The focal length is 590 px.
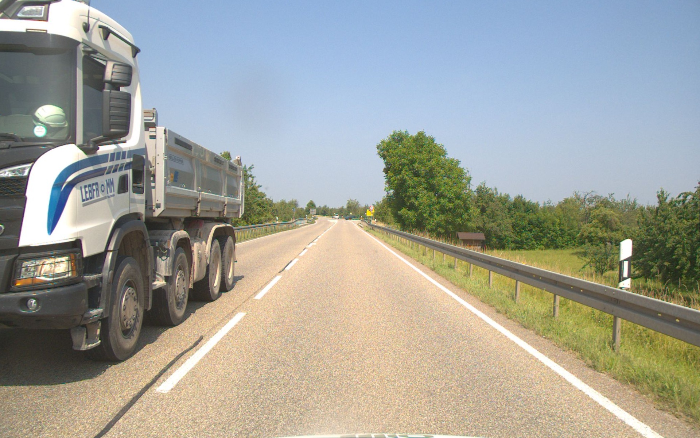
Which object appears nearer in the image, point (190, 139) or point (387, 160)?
point (190, 139)

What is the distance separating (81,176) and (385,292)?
23.3ft

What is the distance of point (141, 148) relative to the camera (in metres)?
6.28

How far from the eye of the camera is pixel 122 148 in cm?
621

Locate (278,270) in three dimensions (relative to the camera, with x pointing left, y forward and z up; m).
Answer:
(2.14, 16.31, -1.44)

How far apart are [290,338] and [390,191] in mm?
51847

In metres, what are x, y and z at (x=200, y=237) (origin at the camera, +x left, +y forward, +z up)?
(2.57, 9.75, -0.35)

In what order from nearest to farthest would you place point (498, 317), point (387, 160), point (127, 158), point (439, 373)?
point (439, 373)
point (127, 158)
point (498, 317)
point (387, 160)

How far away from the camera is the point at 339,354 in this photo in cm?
654

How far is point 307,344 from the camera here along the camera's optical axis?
23.2 feet

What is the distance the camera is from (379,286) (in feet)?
42.1

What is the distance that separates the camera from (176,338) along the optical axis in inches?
283

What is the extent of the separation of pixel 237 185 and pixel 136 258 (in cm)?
578

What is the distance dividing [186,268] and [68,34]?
3508 mm

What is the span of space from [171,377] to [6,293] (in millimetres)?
1714

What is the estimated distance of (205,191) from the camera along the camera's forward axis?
31.9 feet

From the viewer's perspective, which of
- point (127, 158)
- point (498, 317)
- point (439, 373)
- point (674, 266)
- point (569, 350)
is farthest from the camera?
point (674, 266)

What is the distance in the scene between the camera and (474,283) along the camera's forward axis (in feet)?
42.6

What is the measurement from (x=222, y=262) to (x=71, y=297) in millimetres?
5164

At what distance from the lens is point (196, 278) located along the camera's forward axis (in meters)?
9.00

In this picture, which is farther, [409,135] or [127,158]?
[409,135]

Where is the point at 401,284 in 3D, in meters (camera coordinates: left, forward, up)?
(-1.06, 13.49, -1.50)

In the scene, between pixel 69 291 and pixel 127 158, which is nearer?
pixel 69 291
